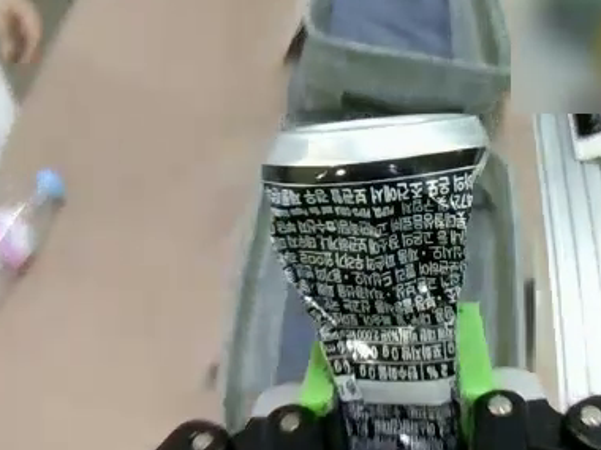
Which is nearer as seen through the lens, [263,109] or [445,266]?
[445,266]

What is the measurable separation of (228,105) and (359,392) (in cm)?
54.3

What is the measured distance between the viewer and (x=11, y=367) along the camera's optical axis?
490 millimetres

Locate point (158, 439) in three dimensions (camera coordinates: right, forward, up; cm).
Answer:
(-12.5, 46.3, -18.4)

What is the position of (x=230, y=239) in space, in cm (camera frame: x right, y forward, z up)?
(-6.8, 54.9, -1.4)

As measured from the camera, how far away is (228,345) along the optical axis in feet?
1.39

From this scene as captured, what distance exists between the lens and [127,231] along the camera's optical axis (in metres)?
0.56

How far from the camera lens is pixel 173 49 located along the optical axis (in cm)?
66.6

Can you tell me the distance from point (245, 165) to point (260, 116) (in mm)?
65

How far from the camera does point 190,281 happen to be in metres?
0.53

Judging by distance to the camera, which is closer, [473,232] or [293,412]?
[293,412]

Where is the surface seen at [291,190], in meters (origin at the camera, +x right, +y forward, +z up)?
(-0.002, 0.102, 0.006)

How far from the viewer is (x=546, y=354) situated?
1.611 feet

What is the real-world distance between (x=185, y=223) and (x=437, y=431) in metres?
0.47

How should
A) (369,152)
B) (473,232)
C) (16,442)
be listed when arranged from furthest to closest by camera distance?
(473,232) > (16,442) > (369,152)

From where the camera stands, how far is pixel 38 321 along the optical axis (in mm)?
511

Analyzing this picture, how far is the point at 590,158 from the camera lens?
0.73 m

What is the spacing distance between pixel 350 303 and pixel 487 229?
45.7 centimetres

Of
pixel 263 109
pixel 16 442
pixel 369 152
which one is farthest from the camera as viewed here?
pixel 263 109

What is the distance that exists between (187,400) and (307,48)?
0.34 meters

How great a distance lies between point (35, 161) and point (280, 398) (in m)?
0.57

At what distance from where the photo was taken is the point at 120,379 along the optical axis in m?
0.49

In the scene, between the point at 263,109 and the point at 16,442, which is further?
the point at 263,109
